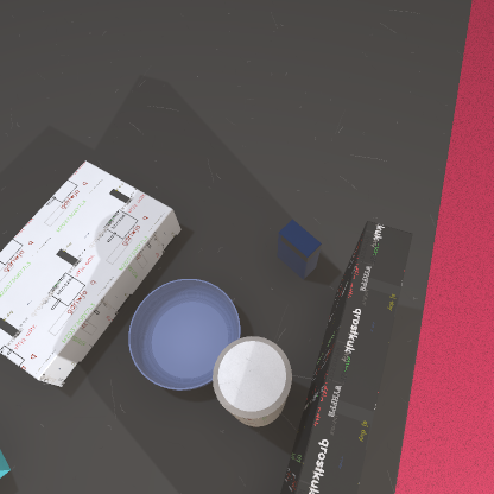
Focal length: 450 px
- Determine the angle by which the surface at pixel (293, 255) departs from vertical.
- ~0°
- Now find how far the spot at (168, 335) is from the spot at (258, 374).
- ~0.170 meters
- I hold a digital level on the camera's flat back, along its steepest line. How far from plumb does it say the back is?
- ~66°
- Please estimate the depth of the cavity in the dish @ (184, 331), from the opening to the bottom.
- ~0.031 meters
